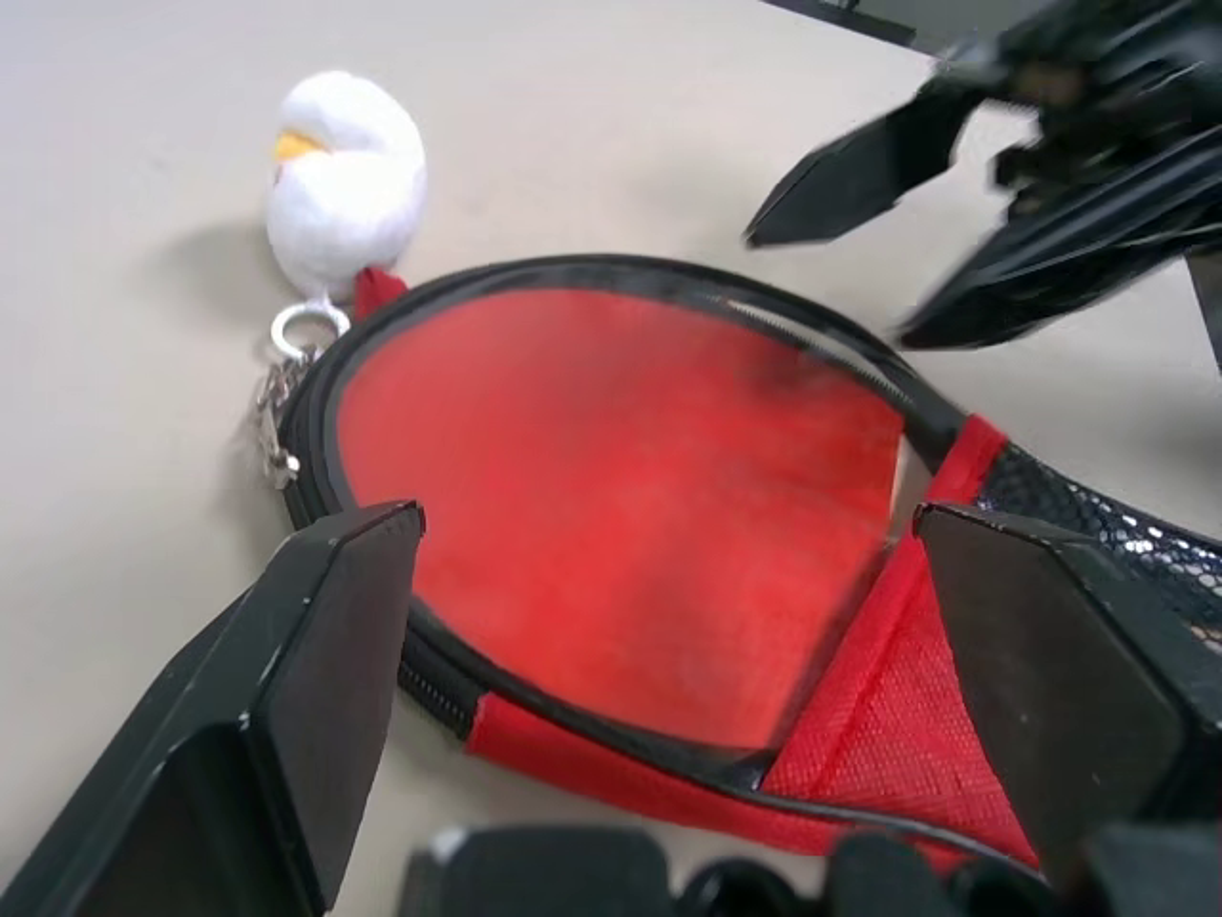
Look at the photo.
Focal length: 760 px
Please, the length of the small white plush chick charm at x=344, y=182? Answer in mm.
61 mm
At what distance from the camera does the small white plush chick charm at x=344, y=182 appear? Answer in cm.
20.4 cm
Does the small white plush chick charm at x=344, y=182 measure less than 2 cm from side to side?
No
